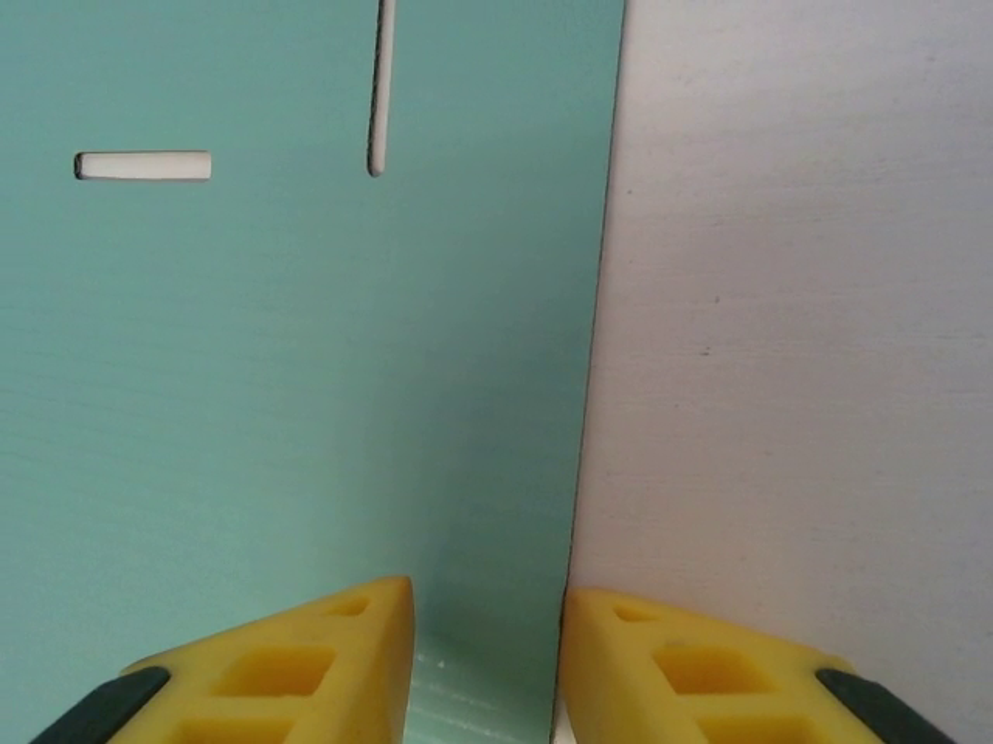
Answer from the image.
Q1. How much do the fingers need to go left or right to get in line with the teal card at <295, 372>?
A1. Best guess: 36 mm to the left.

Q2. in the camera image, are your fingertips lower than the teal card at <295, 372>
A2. Yes.

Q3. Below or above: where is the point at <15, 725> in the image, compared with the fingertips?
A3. The point at <15, 725> appears below the fingertips in the image.

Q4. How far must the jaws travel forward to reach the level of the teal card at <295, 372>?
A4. Something like 25 mm.

